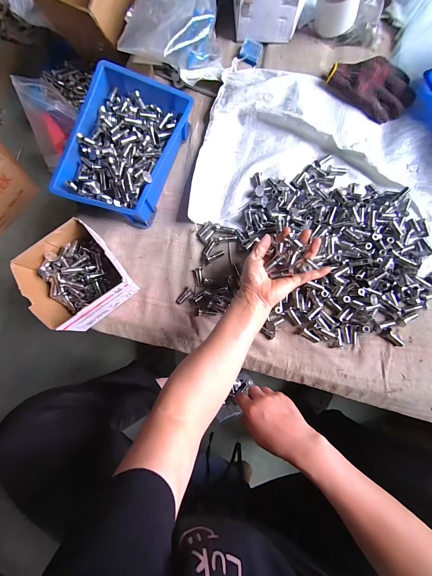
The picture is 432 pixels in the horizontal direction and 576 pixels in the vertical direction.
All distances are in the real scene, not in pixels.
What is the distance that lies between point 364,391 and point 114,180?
566mm

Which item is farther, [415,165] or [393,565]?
[415,165]

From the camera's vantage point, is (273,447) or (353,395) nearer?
(273,447)

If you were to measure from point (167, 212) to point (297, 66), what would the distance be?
1.450 feet

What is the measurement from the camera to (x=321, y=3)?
1.666ft

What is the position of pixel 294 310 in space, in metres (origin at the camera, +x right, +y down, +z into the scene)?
(0.140, 0.040, 0.428)

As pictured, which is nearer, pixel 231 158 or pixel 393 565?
pixel 393 565

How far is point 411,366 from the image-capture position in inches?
16.08

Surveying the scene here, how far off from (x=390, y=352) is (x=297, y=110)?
48.5cm

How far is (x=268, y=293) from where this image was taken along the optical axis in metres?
0.342

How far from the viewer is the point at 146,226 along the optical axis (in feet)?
1.560

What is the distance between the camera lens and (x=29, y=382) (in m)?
0.769

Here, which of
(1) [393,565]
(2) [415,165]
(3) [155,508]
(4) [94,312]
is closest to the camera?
(3) [155,508]

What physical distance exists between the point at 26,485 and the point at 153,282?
32.3 cm

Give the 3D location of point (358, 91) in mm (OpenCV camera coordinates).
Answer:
(283, -392, 476)

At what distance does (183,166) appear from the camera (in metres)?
0.503

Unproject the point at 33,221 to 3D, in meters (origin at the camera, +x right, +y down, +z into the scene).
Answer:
(-0.675, -0.248, 0.887)

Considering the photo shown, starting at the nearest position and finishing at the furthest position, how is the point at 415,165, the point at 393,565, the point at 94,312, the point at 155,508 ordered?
the point at 155,508 < the point at 393,565 < the point at 94,312 < the point at 415,165

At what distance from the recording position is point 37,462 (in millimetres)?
296

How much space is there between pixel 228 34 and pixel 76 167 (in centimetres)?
47.6

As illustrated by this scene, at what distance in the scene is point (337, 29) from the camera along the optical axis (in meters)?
0.519

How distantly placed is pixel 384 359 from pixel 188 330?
1.127 feet

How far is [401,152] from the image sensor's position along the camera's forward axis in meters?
0.476
